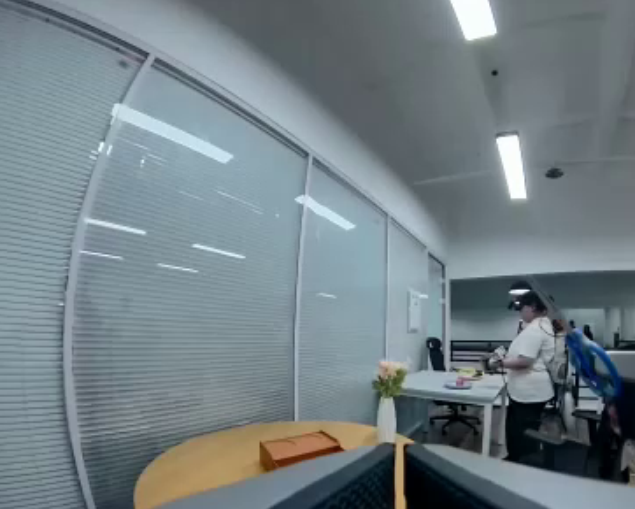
how far away is pixel column 421, row 129 from the camera in this shot
Answer: ~2.92 m
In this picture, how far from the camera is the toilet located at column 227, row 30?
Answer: I can't find the toilet in this picture.
Point to any container, then give the depth in meters.
Answer: column 300, row 443, 0.78 m
